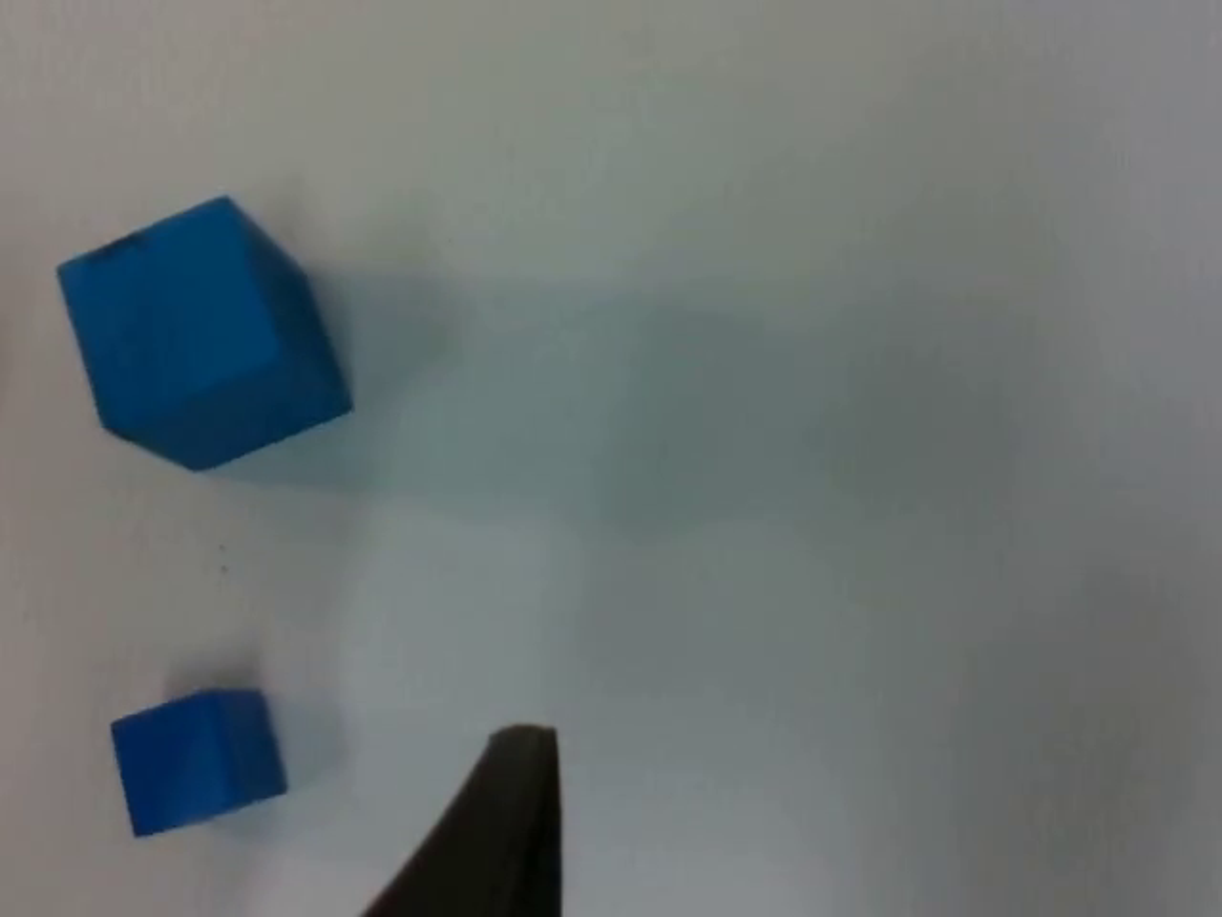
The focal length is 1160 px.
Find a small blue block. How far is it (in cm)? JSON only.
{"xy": [197, 755], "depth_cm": 28.5}
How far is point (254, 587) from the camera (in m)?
0.322
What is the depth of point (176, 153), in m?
0.358
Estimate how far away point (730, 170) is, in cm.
33.2
